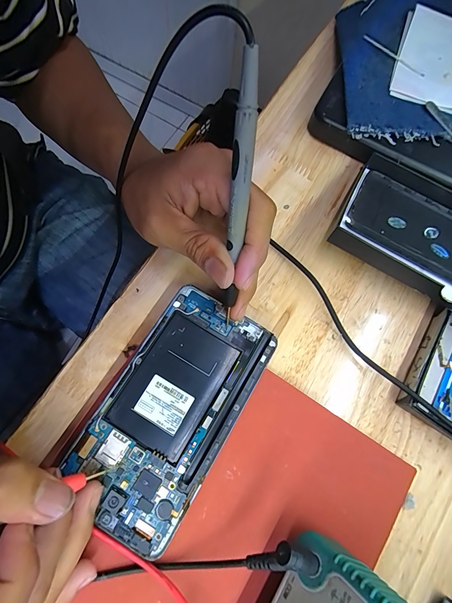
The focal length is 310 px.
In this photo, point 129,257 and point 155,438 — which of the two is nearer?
point 155,438

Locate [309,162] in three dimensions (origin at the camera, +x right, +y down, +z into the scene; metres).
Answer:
(0.073, -0.122, 0.277)

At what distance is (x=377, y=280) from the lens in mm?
246

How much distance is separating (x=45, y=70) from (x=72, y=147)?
0.233 feet

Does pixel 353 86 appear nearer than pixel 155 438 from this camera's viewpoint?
No

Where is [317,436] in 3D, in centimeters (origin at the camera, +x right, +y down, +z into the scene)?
(5.8, 8.7, 20.2)

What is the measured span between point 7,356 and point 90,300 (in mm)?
140

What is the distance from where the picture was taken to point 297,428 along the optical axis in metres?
0.203

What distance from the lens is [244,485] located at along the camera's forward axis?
0.193 m

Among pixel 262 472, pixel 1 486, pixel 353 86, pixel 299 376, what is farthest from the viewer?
pixel 353 86

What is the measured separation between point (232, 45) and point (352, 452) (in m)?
1.136

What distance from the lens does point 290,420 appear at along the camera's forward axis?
20.4cm

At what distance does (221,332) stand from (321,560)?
13.3 centimetres

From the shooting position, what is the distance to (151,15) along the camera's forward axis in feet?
3.508

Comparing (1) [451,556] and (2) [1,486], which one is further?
(1) [451,556]

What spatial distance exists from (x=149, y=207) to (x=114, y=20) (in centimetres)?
138.4

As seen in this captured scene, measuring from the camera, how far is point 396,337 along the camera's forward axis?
0.233 metres

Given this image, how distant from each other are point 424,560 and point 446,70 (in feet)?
1.217

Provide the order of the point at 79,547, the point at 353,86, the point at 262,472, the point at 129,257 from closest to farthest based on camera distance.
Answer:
the point at 79,547 → the point at 262,472 → the point at 353,86 → the point at 129,257

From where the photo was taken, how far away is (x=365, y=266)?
246 millimetres

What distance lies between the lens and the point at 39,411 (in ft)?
0.671

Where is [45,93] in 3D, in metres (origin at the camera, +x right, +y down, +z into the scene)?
(-0.162, -0.187, 0.282)

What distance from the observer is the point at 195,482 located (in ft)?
0.615
